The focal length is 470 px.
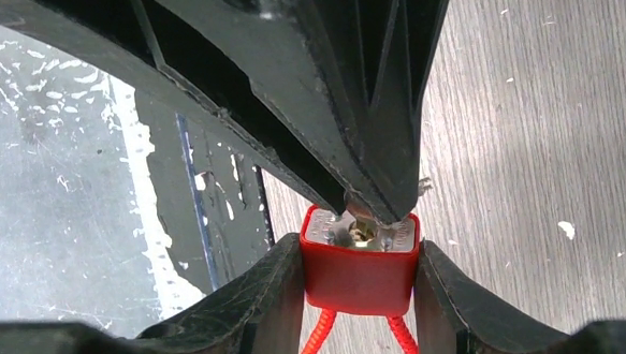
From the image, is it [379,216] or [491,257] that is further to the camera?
[491,257]

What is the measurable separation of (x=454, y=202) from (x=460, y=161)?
24 mm

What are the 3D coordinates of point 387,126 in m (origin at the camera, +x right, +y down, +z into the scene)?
(0.015, -0.010, 0.094)

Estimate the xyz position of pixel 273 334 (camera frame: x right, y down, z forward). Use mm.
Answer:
(-8, 31, 93)

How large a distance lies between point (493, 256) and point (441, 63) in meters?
0.111

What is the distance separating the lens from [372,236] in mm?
130

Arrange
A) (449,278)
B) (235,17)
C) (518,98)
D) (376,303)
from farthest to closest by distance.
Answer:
(518,98), (376,303), (449,278), (235,17)

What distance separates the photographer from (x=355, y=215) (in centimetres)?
13.4

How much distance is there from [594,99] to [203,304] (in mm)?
208

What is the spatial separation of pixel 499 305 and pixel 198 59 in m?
0.072

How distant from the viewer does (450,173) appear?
10.11 inches

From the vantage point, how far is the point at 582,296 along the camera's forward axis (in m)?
0.226

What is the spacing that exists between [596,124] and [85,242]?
1.400 feet

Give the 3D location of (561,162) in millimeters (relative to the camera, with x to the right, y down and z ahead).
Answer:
(127, -8, 224)

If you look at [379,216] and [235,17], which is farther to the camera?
[379,216]

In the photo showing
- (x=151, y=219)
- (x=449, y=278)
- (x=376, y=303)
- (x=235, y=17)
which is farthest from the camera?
(x=151, y=219)

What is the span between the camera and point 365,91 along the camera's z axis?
0.083 m

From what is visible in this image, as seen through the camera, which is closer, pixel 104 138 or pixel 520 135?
pixel 520 135

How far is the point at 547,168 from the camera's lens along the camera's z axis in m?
0.228

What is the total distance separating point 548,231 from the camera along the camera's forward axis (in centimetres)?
23.1

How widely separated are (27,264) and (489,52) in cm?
49.4

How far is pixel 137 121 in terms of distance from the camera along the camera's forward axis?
0.387 metres

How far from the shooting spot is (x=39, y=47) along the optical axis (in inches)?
17.36
